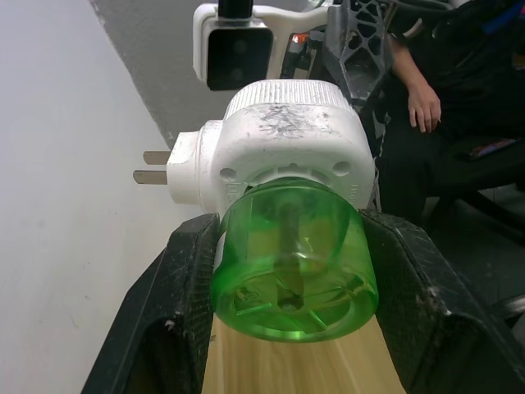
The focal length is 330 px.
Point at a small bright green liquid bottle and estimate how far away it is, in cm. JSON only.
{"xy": [294, 279], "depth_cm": 7.1}
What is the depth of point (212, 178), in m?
0.096
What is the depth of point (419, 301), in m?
0.062
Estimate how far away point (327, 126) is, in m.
0.090
